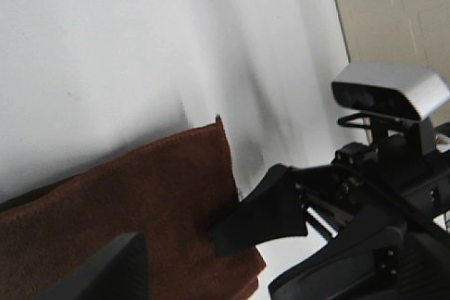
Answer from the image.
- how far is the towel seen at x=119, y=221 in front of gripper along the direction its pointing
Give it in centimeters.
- 13 cm
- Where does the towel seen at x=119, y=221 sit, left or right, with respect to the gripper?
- left
